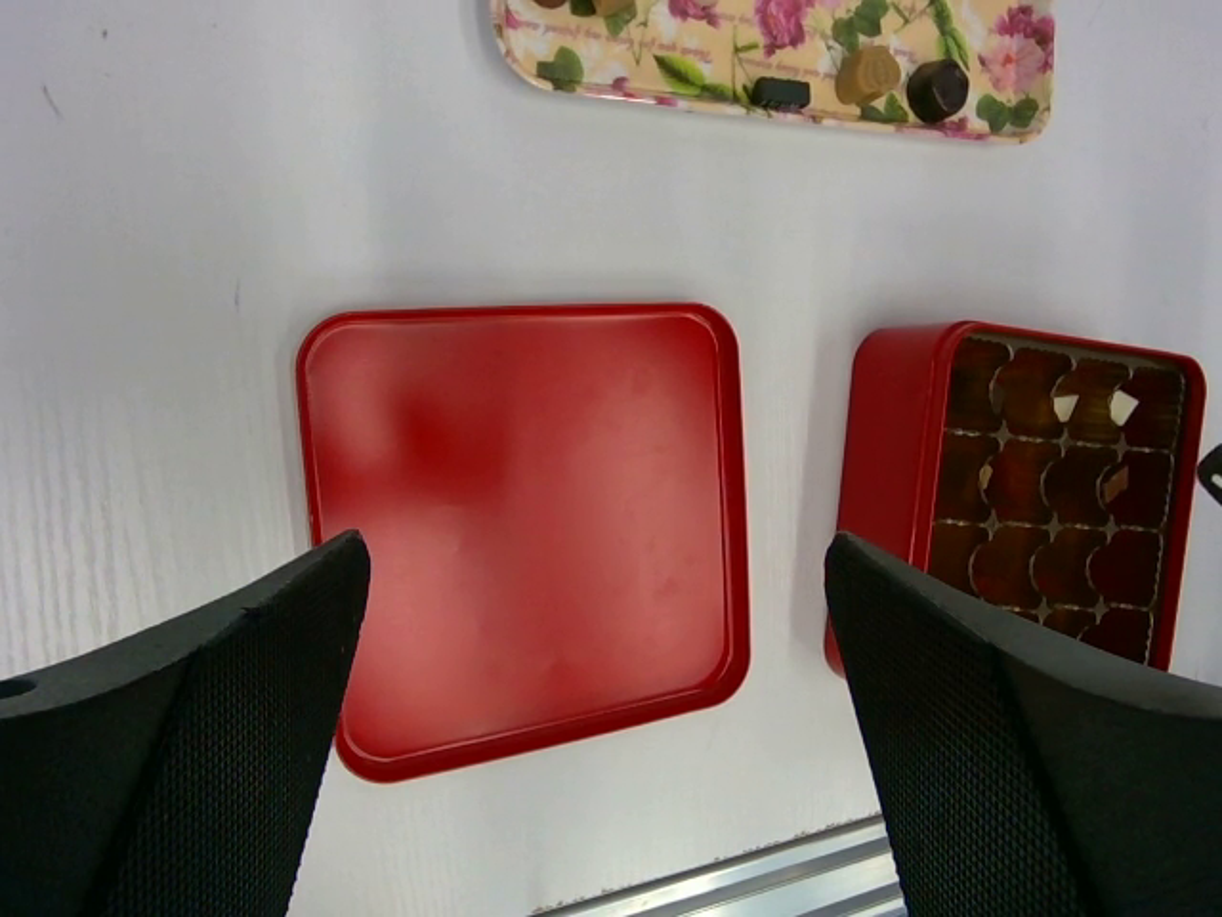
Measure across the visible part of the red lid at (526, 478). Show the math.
Physical size ≈ 18.8 cm
Endpoints: (512, 308), (548, 744)
Size in the image = √((548 − 512)² + (744 − 308)²) = 437 px
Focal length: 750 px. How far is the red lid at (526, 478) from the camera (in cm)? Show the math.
Depth = focal length × physical size / size in the image = 750 × 18.8 / 437 = 32.3 cm
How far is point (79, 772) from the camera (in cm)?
6.7
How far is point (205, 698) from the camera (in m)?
0.088
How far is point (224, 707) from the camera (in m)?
0.093
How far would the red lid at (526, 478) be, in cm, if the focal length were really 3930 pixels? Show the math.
Depth = focal length × physical size / size in the image = 3930 × 18.8 / 437 = 169.1 cm
